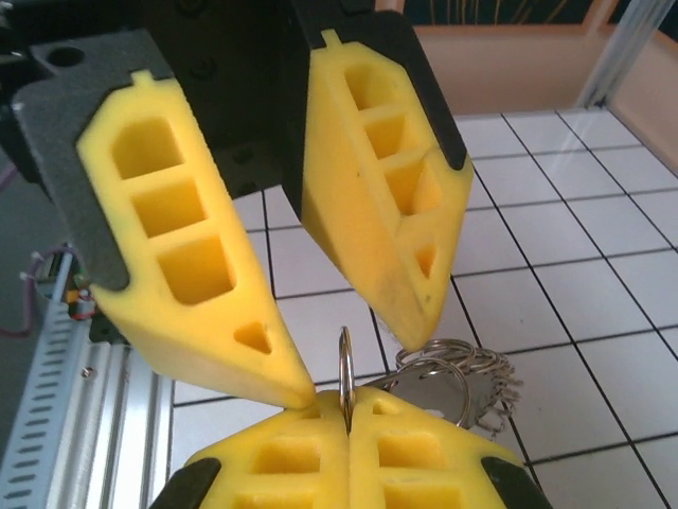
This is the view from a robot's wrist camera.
- distance from camera to the spot at 230,457 (mm): 64
- depth of the spot at 32,341 (mm): 400
- the spot at 539,129 distance from lens (mm): 671
- lens-to-spot at 21,244 distance (mm): 471
